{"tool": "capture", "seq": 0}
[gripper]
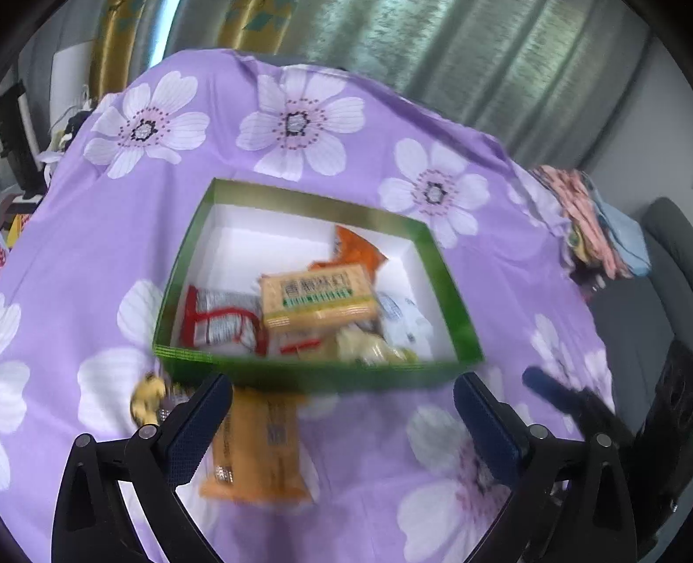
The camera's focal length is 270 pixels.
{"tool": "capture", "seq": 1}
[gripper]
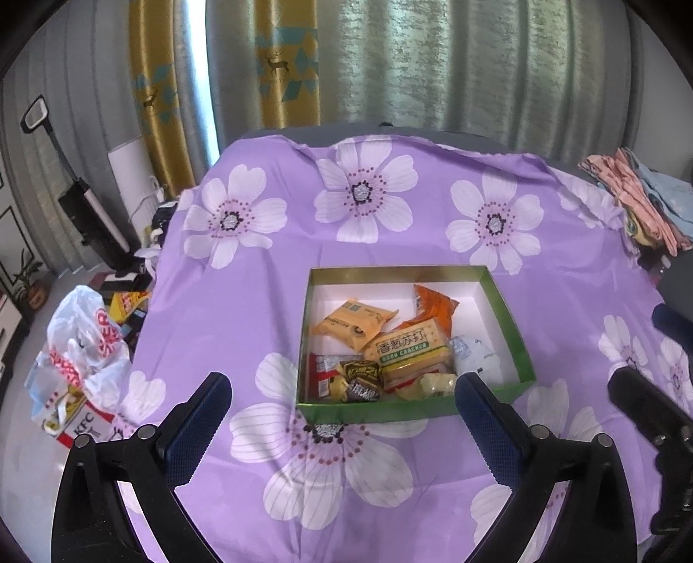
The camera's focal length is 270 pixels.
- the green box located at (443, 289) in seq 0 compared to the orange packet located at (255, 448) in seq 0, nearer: The orange packet.
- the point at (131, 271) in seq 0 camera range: 21.0 cm.
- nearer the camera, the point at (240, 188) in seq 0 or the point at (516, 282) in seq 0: The point at (240, 188) in seq 0.
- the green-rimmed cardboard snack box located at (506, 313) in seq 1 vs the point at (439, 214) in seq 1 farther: The point at (439, 214) in seq 1.
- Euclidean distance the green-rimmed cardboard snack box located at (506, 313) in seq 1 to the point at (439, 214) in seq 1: 28.2 cm.
